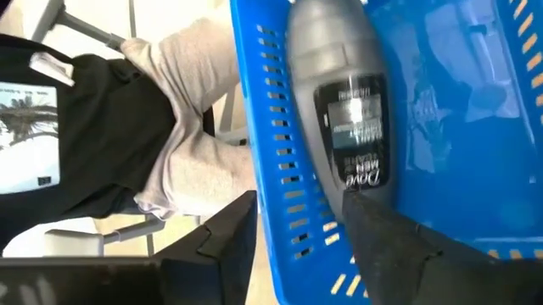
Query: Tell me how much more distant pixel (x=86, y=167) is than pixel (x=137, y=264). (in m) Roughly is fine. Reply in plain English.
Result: Something like 0.46 m.
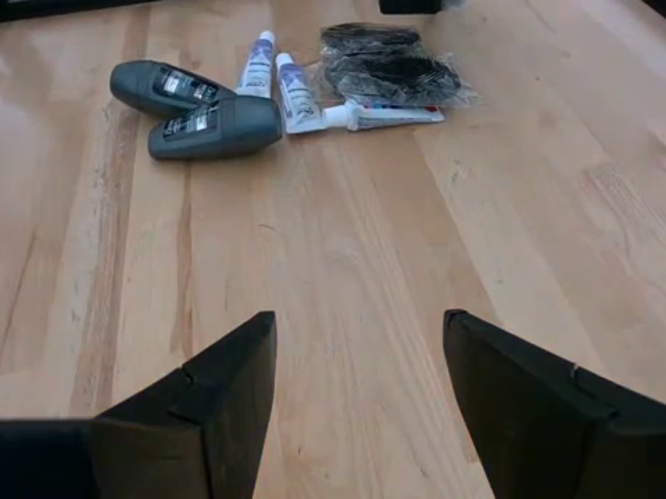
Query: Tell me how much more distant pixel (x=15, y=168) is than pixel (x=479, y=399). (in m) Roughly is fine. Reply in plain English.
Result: Something like 0.28 m.
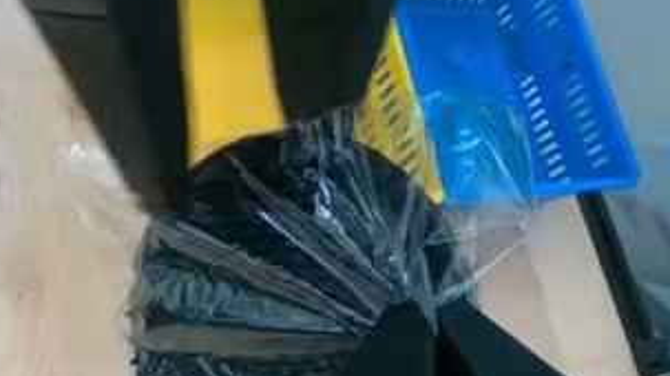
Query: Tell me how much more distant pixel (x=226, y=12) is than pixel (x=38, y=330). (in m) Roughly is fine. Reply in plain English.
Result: Something like 0.08 m.
